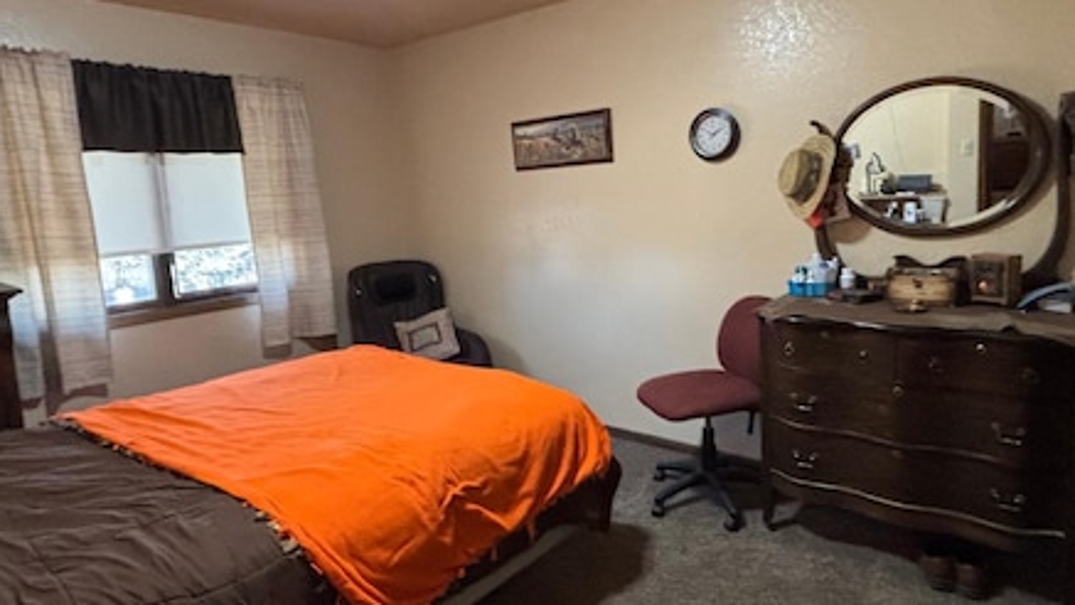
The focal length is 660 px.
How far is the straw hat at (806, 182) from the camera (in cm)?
279.1
